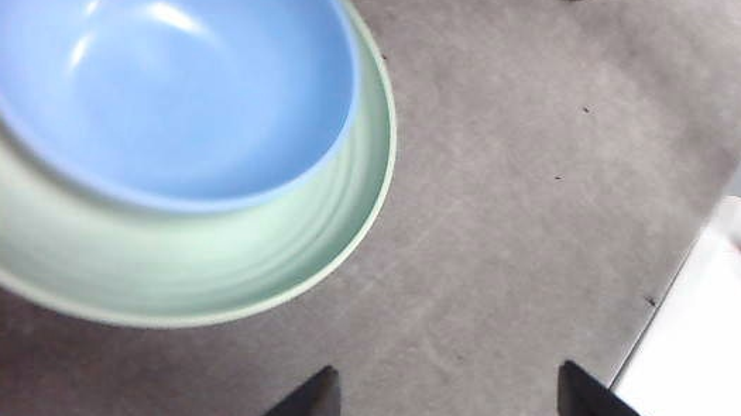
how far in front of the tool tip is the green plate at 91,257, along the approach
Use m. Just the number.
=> 0.12
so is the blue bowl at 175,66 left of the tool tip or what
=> yes
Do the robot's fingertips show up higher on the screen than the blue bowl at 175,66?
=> no
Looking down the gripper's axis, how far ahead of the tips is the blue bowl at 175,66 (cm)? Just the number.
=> 18
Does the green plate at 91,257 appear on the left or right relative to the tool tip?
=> left
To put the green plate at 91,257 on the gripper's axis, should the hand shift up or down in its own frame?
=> down
